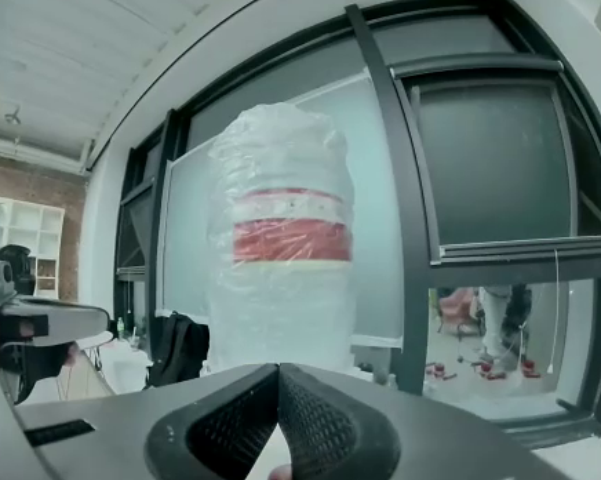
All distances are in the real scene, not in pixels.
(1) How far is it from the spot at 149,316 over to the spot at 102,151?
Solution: 236.0cm.
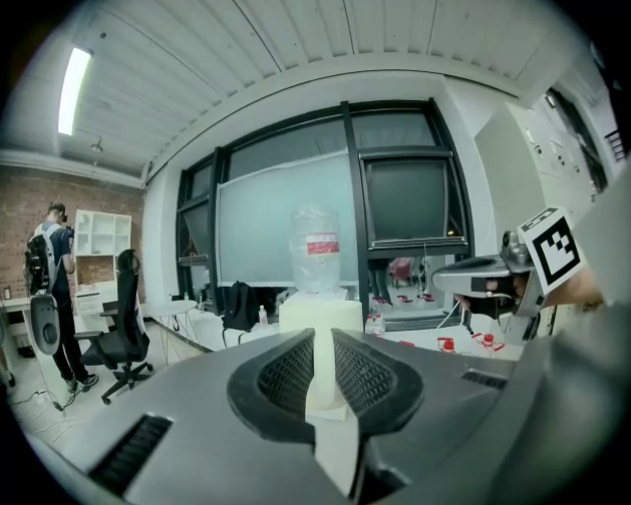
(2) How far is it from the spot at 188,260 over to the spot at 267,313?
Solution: 140.1cm.
